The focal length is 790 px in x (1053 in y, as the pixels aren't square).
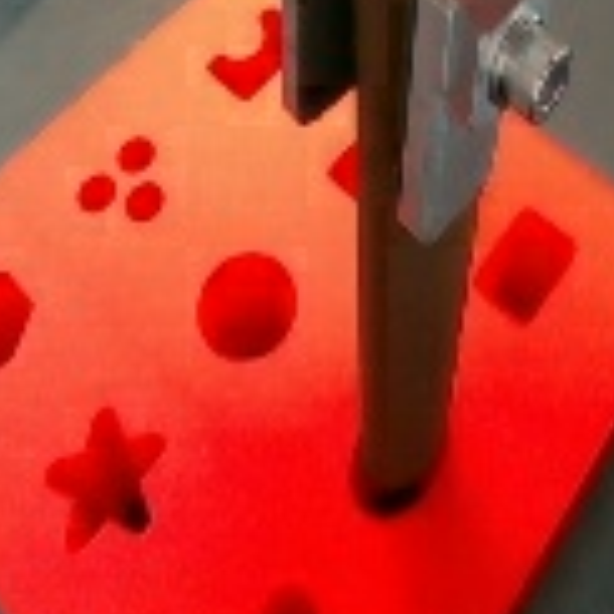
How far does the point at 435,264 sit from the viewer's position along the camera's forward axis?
166mm

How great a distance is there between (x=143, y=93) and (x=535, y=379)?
0.184 metres

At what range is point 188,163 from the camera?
314 mm

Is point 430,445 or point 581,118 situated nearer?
point 430,445

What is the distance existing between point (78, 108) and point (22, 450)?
0.121 meters

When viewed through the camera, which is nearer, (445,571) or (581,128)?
(445,571)

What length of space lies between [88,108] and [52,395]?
0.105 m

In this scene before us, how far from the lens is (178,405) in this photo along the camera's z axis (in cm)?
26.6

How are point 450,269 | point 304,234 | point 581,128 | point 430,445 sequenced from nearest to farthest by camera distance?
point 450,269, point 430,445, point 304,234, point 581,128

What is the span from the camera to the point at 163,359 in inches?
10.81

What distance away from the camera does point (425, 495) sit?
24.8cm

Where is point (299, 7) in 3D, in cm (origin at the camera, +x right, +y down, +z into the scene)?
(-0.1, -3.7, 13.0)

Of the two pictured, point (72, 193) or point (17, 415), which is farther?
point (72, 193)

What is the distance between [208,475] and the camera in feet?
0.835

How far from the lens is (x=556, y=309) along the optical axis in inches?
10.82

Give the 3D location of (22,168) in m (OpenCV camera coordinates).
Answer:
(-0.114, -0.042, 0.318)

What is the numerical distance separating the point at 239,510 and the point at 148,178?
0.376 feet

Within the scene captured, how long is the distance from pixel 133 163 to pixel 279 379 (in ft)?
0.345

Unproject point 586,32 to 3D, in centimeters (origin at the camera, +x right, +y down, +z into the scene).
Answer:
(14.8, -10.9, 41.0)

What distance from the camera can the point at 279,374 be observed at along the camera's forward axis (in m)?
0.269

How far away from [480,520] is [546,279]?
0.094 meters

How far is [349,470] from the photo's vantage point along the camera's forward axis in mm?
252

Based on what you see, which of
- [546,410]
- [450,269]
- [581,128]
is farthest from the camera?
[581,128]
